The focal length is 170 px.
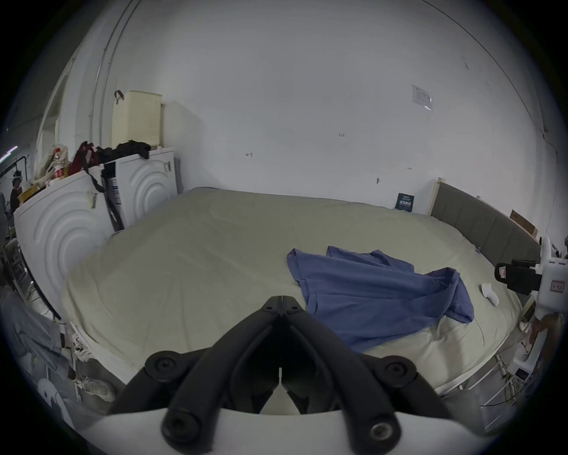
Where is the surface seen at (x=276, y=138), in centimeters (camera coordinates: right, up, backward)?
(-5.4, 62.7, -106.3)

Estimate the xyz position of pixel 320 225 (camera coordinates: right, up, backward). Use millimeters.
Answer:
(162, 12, -736)

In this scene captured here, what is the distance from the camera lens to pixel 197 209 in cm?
80.0

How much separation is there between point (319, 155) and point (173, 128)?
122.2cm

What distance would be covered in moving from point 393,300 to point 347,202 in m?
0.821

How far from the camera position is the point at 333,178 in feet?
3.777

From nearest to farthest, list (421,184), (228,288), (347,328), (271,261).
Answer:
(347,328) → (228,288) → (271,261) → (421,184)

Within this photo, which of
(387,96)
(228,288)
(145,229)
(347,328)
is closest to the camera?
(347,328)

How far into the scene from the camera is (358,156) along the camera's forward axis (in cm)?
106.5

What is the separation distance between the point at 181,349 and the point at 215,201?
817mm

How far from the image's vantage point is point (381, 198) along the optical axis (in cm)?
117.9

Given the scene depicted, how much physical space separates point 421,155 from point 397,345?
1.410 meters

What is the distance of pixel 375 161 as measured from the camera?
106.5 centimetres

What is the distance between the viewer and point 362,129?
975 millimetres

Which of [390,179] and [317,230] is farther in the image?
[390,179]

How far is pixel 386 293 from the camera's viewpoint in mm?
381

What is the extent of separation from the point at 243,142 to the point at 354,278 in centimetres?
112.1

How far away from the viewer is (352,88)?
0.843m

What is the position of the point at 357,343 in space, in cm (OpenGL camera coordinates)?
(14.9, -23.5, -27.0)

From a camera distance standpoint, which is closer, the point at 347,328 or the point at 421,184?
the point at 347,328

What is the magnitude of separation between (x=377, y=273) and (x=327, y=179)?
88.6 centimetres

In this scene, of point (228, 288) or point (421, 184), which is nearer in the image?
point (228, 288)

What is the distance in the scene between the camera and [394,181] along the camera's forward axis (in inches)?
43.59
